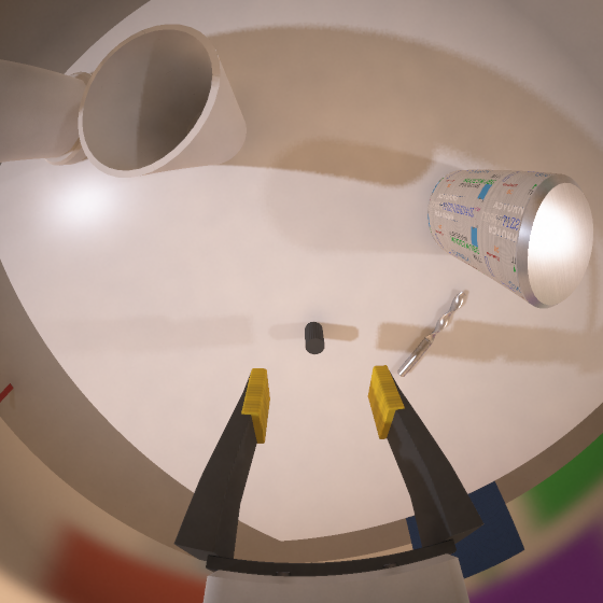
closer one (the cup at x=159, y=106, the can at x=516, y=229):
the can
closer to viewer the spot at x=321, y=82 vs the spot at x=221, y=268:
the spot at x=321, y=82
the cap at x=313, y=338/the spot at x=197, y=74 farther from lens:
the cap at x=313, y=338
